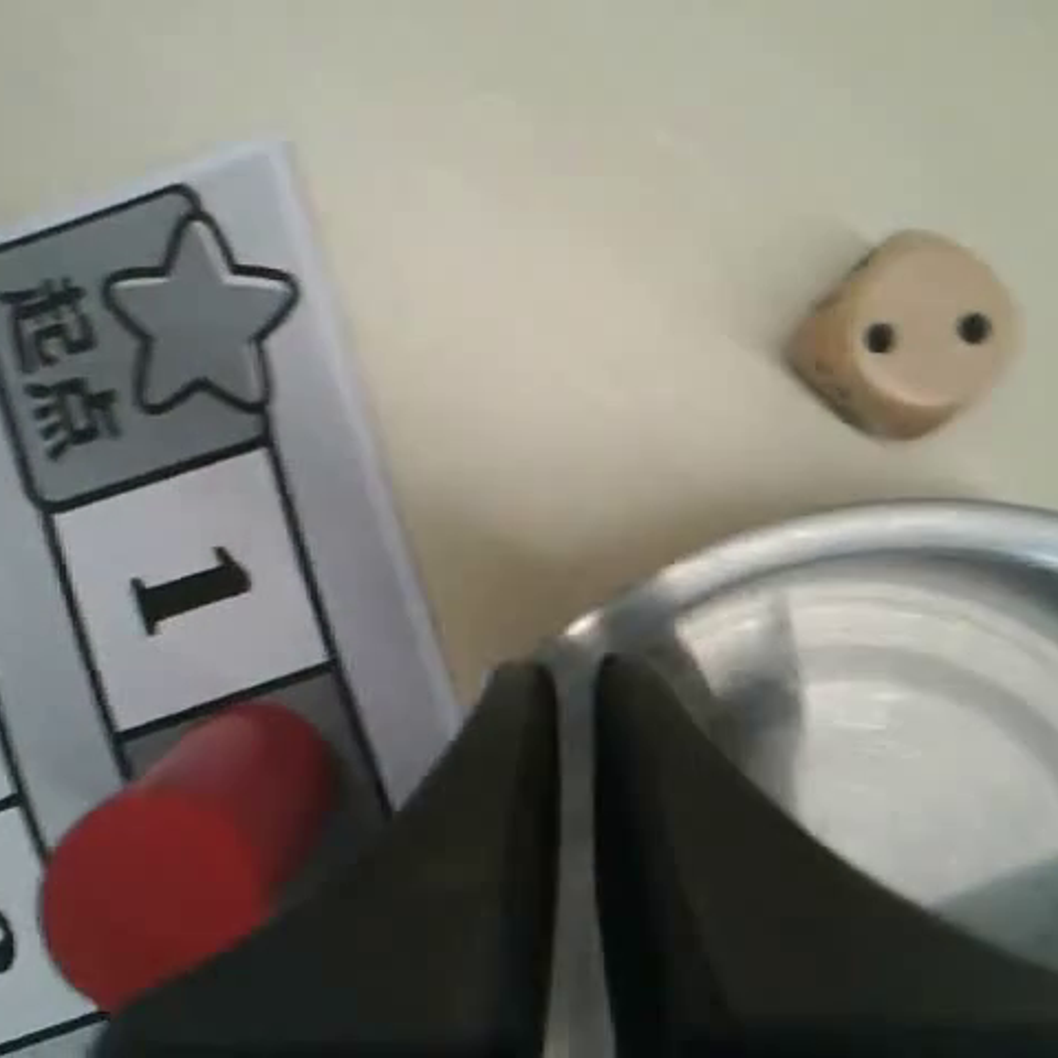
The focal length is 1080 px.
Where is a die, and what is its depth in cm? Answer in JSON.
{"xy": [904, 333], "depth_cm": 18.7}
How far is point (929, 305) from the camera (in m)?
0.187
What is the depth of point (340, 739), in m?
0.218
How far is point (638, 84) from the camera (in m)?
0.214
